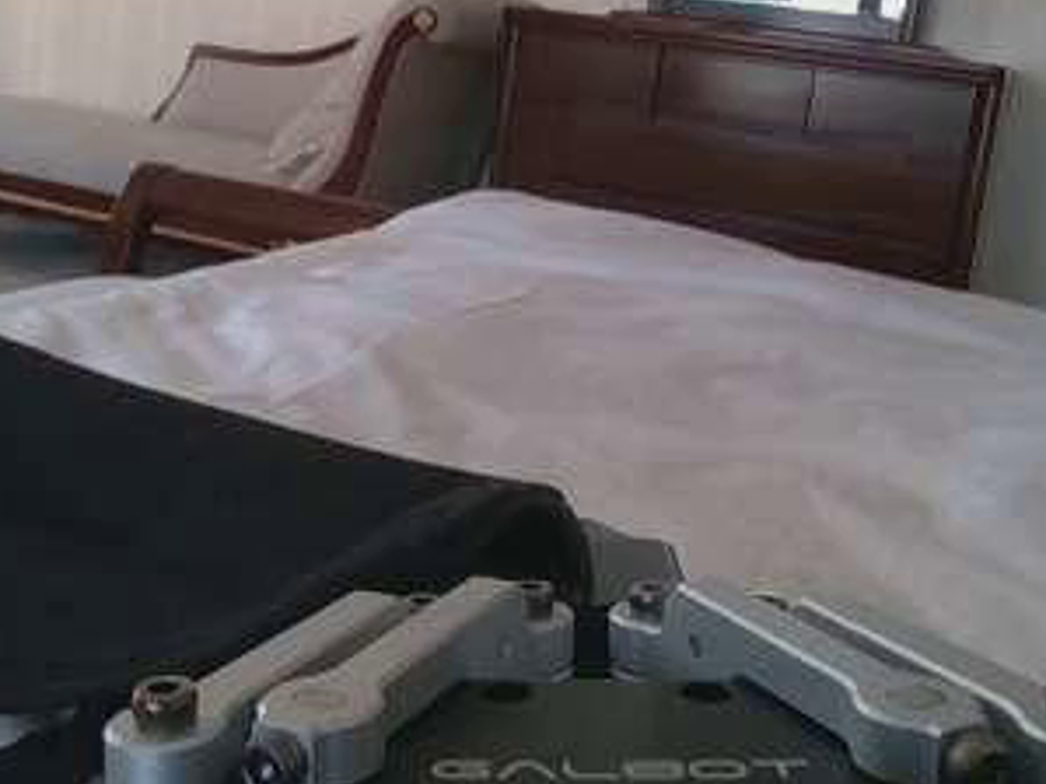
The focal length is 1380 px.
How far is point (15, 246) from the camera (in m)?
3.992
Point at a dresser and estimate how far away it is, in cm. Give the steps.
Location: (820, 148)
Endpoints: (502, 80), (986, 177)
Span in pixels = sqrt((986 - 502)^2 + (177 - 80)^2) = 494 px
True span ≈ 114.3 cm
Distance = focal length * true span / span in pixels = 1380 * 114.3 / 494 = 319.3 cm
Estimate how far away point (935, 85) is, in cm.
298.2
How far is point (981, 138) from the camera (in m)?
2.959
